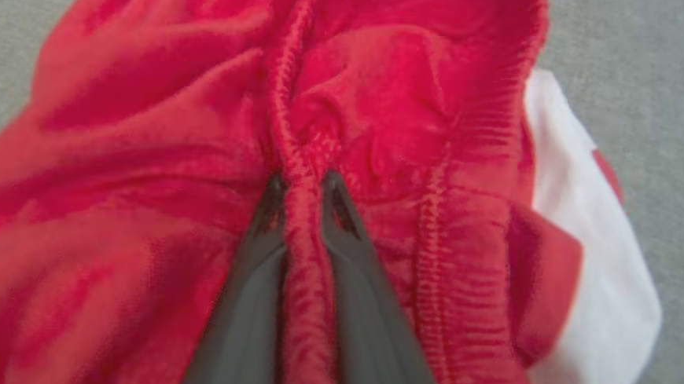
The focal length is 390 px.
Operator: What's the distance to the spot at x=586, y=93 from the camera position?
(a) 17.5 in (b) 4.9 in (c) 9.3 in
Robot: b
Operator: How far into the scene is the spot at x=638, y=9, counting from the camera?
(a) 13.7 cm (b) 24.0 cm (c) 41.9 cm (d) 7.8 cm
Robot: a
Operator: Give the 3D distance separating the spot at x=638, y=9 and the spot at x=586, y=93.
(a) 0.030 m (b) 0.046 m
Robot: b
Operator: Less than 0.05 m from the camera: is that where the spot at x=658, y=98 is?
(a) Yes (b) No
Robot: b
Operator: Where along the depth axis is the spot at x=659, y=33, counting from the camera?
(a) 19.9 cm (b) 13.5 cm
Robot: b
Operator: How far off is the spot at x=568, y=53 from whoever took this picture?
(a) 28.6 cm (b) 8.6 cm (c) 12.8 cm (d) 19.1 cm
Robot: c
